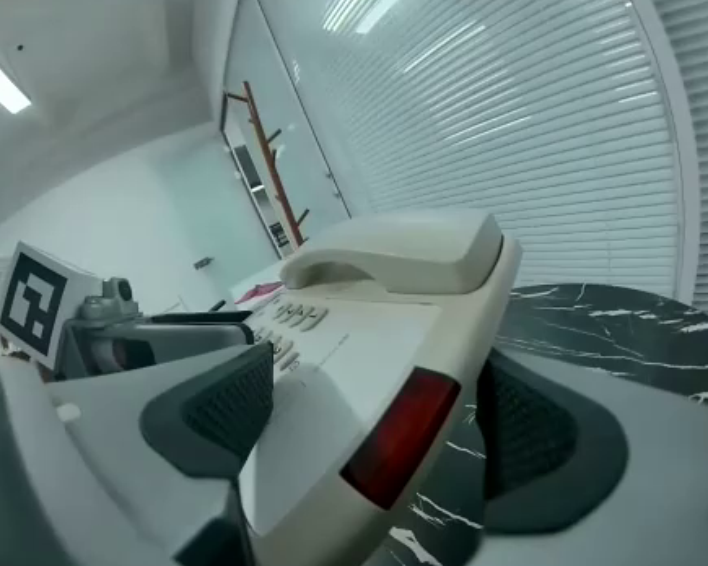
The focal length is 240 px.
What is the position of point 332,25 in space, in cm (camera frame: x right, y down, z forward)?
(-9.0, -81.3, 52.3)

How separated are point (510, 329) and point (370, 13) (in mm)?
876

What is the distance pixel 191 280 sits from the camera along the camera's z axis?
2.536m

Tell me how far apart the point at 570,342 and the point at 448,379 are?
18.16 inches

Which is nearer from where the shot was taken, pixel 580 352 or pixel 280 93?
pixel 580 352

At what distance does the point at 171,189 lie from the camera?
2.262 meters

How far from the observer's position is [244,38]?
0.933m

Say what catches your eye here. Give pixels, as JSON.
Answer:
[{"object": "red window", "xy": [401, 435]}]

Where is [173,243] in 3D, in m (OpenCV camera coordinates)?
(-1.989, -0.359, 2.378)

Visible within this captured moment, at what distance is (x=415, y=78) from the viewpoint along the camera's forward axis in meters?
0.467

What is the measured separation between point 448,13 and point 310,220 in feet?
4.095

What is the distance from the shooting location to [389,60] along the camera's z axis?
482 millimetres

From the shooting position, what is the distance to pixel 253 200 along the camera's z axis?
106.43 inches

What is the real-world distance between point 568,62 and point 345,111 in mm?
686

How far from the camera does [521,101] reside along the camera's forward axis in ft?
1.085

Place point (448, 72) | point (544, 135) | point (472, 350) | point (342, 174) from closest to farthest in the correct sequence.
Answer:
point (472, 350) → point (544, 135) → point (448, 72) → point (342, 174)

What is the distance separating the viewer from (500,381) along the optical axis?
0.066m

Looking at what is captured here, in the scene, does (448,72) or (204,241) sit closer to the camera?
(448,72)
